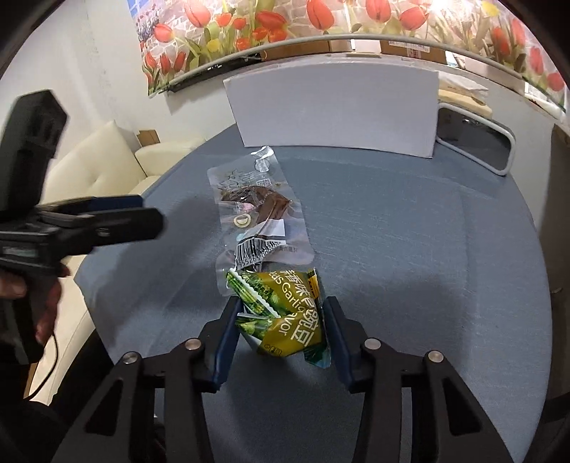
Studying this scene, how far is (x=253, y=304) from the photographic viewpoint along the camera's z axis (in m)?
0.112

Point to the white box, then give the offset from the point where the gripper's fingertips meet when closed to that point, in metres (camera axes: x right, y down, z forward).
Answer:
(335,110), offset (0.066, -0.205, 0.100)

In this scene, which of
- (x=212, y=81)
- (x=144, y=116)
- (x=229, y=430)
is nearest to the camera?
(x=229, y=430)

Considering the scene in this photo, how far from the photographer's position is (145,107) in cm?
81.7

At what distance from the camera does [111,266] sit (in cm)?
21.5

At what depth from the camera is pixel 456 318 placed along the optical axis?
0.105 metres

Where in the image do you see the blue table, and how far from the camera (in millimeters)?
(409, 256), 144 millimeters

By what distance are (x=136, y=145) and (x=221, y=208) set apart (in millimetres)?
1360

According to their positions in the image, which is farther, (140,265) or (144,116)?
(144,116)

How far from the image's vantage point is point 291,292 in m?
0.111

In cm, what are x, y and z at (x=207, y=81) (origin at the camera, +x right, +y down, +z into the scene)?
(-26.5, -59.4, 59.2)

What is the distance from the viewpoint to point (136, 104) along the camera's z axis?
82.1 cm

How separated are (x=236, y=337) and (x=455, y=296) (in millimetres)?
145

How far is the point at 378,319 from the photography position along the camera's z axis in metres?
0.123

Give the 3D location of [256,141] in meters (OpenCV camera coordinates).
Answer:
(-0.039, -0.162, 0.313)

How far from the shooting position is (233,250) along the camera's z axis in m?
0.185

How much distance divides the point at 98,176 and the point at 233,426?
4.310 feet

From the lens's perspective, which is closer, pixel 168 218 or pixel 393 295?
pixel 393 295
